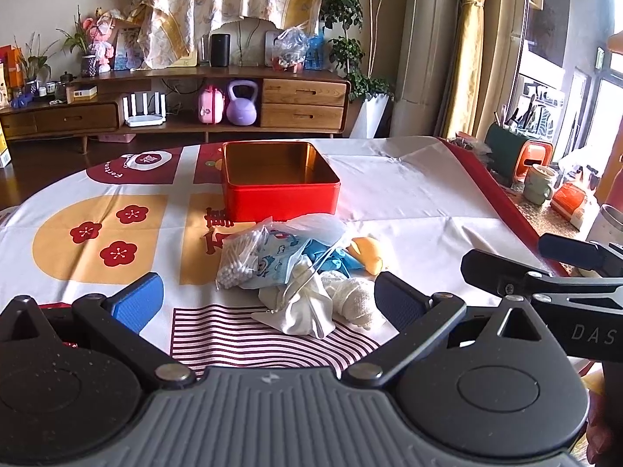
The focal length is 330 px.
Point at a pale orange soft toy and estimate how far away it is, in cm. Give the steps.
Pixel: (366, 249)
Endpoints: (360, 262), (379, 243)
Size in the image = √((379 - 360)² + (262 - 243)²) = 27 px
Actual size ≈ 3.6 cm
Distance = focal length · actual size / size in the image = 330 · 3.6 / 27 = 44.0 cm
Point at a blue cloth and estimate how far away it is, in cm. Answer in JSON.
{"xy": [339, 263], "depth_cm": 37.0}
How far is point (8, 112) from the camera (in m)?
1.536
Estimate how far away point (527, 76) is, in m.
1.497
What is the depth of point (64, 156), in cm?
177.3
